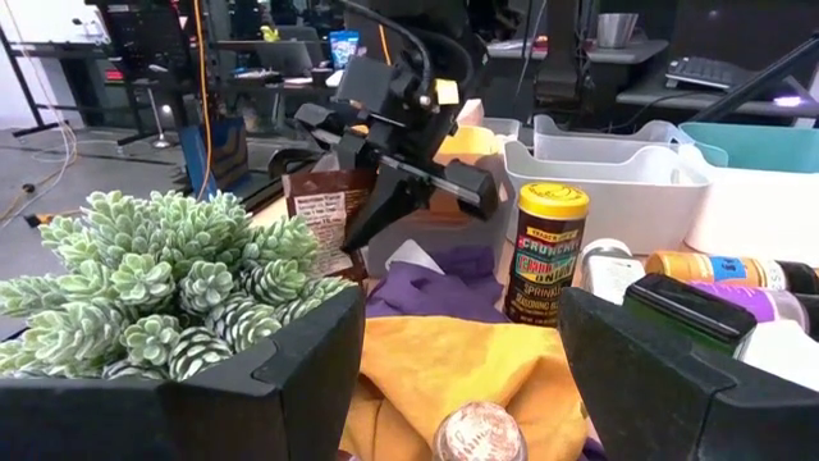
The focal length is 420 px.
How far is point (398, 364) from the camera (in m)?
0.236
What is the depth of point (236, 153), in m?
2.890
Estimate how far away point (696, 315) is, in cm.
21.9
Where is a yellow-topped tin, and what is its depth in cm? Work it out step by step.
Location: (544, 251)
Opposite edges: (515, 249), (576, 258)
Apparent size = sqrt((576 - 515)**2 + (258 - 249)**2) = 62 px
True size ~ 4.4 cm
Depth = focal length * true size / apparent size = 420 * 4.4 / 62 = 29.8 cm
